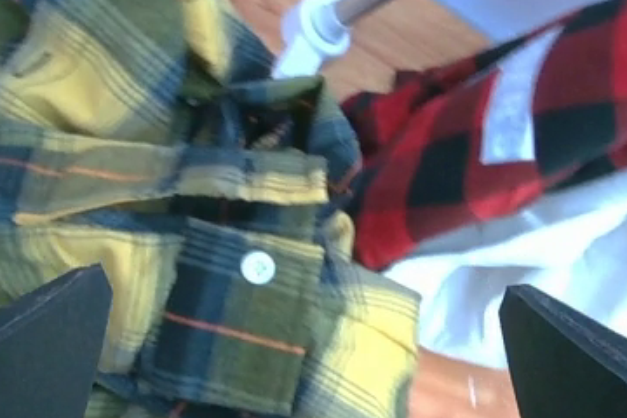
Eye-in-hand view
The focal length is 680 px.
Q1. In a straight line, how far is the white tag at x=509, y=121 from the fingertips? No need to be exact.
A1. Roughly 21 centimetres.

Q2. In this picture, the plaid shirt at x=79, y=114 is left of the gripper or right?
A2. Left.

Q3. If we only count the gripper's forward direction, how far is the plaid shirt at x=79, y=114 from the fingertips? No need to be exact.
A3. Roughly 12 centimetres.

